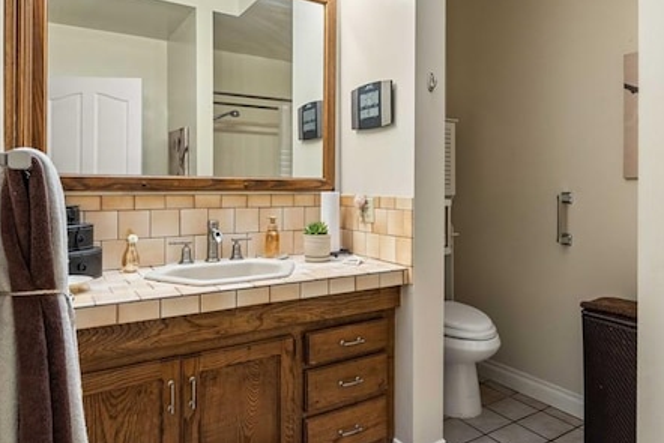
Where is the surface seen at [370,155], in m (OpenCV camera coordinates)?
(0.18, -0.30, 2.11)

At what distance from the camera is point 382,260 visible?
2032 mm

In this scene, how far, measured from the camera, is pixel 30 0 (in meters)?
1.67

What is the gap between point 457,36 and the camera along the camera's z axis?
3113 mm

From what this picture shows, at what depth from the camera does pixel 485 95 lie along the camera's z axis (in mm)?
2864

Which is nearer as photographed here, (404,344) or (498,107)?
(404,344)

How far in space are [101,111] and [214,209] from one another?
0.58 metres

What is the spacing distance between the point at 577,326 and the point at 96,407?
2156 mm

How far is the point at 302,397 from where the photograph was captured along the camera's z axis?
1.76m

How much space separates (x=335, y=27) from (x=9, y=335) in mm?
2029

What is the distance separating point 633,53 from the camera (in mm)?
2057

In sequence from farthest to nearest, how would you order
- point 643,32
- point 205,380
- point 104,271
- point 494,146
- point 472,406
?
point 494,146 > point 472,406 > point 104,271 > point 205,380 > point 643,32

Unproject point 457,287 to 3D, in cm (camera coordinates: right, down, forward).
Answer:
(86, 44, 315)

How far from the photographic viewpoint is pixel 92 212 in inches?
73.7

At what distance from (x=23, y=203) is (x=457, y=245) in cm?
280

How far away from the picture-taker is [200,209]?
2078 mm

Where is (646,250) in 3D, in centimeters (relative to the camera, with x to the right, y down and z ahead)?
(85, 8, 121)

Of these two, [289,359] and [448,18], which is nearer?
[289,359]

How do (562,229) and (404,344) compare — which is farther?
(562,229)

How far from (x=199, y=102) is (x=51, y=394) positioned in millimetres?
1572

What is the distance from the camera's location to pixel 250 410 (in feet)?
5.48

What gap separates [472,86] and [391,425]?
2.11m

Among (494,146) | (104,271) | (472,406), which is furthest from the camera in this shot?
(494,146)
